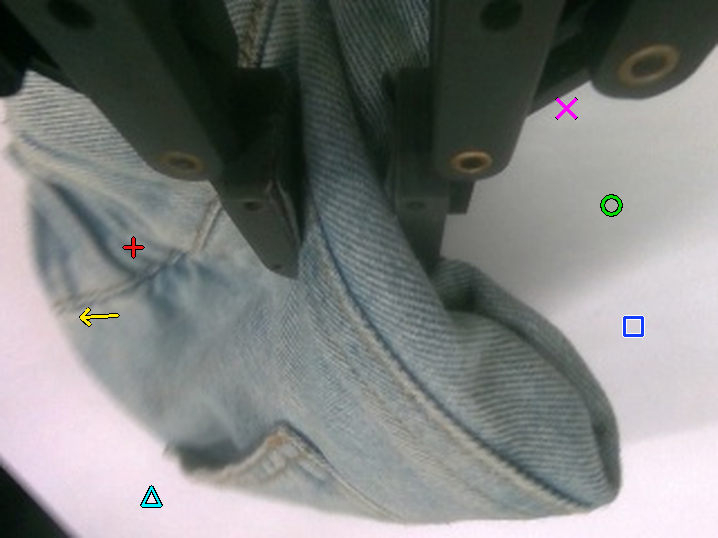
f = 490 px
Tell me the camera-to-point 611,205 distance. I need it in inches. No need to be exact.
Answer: 5 inches
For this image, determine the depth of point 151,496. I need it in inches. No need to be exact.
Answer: 14 inches
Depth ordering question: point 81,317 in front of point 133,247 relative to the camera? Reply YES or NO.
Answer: NO
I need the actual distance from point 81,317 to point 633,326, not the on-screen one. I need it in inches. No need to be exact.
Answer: 11 inches
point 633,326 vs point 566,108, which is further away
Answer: Point 633,326
